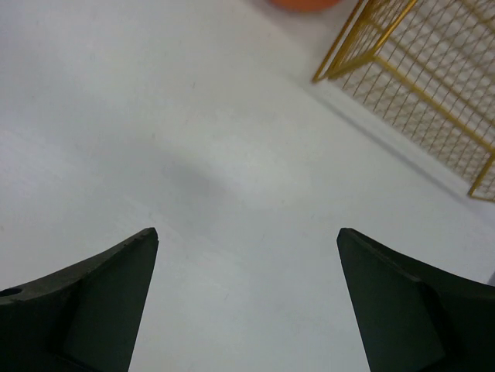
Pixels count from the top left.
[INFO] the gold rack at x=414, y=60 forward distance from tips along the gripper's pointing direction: 249 millimetres
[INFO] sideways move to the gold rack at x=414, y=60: Right 188 millimetres
